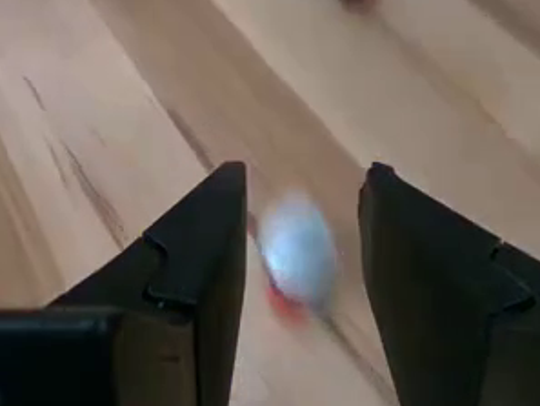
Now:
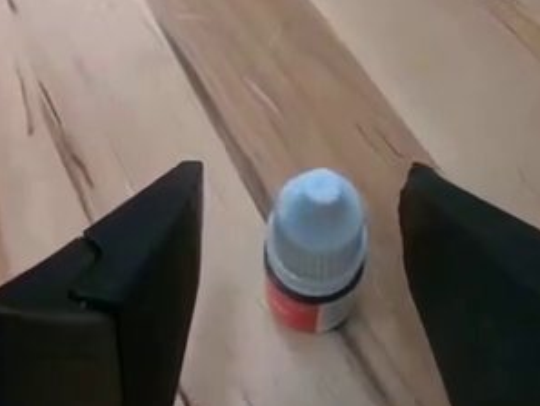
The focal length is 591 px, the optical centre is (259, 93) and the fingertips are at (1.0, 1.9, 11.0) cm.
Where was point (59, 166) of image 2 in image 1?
[91, 210]
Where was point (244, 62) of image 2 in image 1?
[226, 122]
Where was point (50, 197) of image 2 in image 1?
[87, 232]
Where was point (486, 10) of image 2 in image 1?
[411, 68]
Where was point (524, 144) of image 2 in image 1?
[445, 168]
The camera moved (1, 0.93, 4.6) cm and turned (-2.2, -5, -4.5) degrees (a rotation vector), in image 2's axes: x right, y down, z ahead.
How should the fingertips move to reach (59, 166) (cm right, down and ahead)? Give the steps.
In image 1: (91, 210)
Lens distortion: small
With the camera's turn undone = (91, 210) rotated by (2.2, 5, 4.5) degrees = (139, 173)
Disparity in x = 139 − 59 = 80 px
Pixels from centre = 139 − 259 = -120 px
Depth = (focal length × move right − pixels from centre × move ahead) / disparity = (591 × 1 − (-120) × 4.6) / 80 = (591 − (-552)) / 80 = 1143 / 80 = 14.3 cm
Right of the camera = (x − centre x) × depth / focal length = (59 − 259) × 14.3 / 591 = -4.8 cm
Down from the camera = (y − centre y) × depth / focal length = (166 − 93) × 14.3 / 591 = 1.8 cm
From the fingertips = (right, down, depth) − fingertips = (-4.8, 1.8, 14.3) − (1.0, 1.9, 11.0) = (-5.8, -0.1, 3.3) cm
Between the fingers? no
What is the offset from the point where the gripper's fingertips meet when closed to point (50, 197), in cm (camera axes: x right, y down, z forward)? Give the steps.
In image 1: (87, 232)
Lens distortion: small
With the camera's turn undone = (87, 232) rotated by (2.2, 5, 4.5) degrees = (134, 194)
Disparity in x = 134 − 50 = 84 px
Pixels from centre = 134 − 259 = -125 px
Depth = (focal length × move right − pixels from centre × move ahead) / disparity = (591 × 1 − (-125) × 4.6) / 84 = (591 − (-575)) / 84 = 1166 / 84 = 13.9 cm
Right of the camera = (x − centre x) × depth / focal length = (50 − 259) × 13.9 / 591 = -4.9 cm
Down from the camera = (y − centre y) × depth / focal length = (197 − 93) × 13.9 / 591 = 2.4 cm
From the fingertips = (right, down, depth) − fingertips = (-4.9, 2.4, 13.9) − (1.0, 1.9, 11.0) = (-5.9, 0.5, 2.9) cm
Between the fingers? no
